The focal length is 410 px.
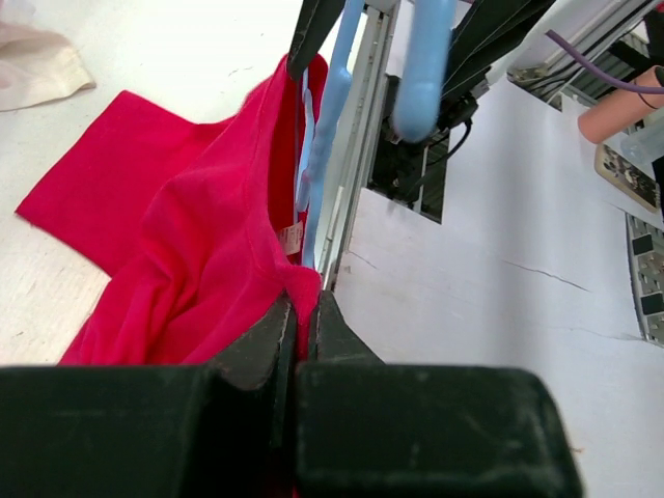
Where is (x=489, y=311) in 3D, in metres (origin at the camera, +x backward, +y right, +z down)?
(-0.510, 0.207, 0.074)

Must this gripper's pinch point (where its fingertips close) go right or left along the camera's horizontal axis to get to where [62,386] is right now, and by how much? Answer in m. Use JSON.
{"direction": "left", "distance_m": 0.017}

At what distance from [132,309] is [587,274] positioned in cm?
62.6

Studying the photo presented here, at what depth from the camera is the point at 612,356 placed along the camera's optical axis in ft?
1.87

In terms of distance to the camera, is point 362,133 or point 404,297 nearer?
point 404,297

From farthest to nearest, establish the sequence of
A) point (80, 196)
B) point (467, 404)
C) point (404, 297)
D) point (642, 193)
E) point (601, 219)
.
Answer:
point (642, 193)
point (601, 219)
point (404, 297)
point (80, 196)
point (467, 404)

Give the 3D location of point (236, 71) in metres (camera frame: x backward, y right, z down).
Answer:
(-0.491, -0.107, -0.221)

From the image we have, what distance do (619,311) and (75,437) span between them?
2.455ft

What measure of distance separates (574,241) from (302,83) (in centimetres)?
60.8

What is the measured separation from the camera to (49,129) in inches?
14.98

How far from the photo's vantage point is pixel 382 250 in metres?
0.48

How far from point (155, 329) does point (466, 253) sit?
1.280ft

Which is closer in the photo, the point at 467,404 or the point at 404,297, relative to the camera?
the point at 467,404

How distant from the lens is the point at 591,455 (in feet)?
1.61

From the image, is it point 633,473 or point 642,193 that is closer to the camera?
point 633,473

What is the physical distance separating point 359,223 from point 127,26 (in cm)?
34.5

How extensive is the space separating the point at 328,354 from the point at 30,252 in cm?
35.3

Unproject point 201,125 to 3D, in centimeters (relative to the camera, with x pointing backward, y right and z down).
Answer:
(-44.0, -13.3, -13.9)

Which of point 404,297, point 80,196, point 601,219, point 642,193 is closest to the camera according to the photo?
point 80,196

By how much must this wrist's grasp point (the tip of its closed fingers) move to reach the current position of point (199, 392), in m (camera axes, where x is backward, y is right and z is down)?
(0.109, -0.007, -0.003)

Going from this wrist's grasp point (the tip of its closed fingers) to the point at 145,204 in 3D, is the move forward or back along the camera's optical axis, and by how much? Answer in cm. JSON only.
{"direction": "forward", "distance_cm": 23.3}

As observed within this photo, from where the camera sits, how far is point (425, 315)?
46.8cm

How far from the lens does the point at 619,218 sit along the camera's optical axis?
27.53 inches

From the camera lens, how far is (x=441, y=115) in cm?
46.2

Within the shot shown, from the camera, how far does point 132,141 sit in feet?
1.33

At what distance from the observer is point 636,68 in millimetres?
929

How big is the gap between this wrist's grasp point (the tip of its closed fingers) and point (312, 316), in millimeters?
33
